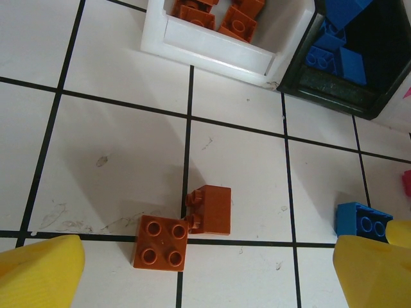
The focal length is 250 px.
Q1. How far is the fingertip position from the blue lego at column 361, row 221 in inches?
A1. 7.4 in

